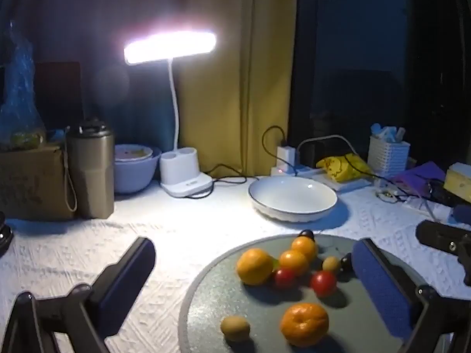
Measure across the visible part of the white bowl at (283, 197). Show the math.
True size: about 17.3 cm
Edges: (249, 196), (336, 202)
Size in pixels = sqrt((336 - 249)^2 + (202 - 196)^2) = 87 px
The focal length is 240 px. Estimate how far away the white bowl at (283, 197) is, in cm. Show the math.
Depth = focal length * true size / size in pixels = 240 * 17.3 / 87 = 47.7 cm
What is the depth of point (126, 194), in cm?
45.5
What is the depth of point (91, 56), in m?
0.41
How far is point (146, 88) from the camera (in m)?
0.47
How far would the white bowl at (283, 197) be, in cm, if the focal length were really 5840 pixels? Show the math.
Depth = focal length * true size / size in pixels = 5840 * 17.3 / 87 = 1161.3 cm
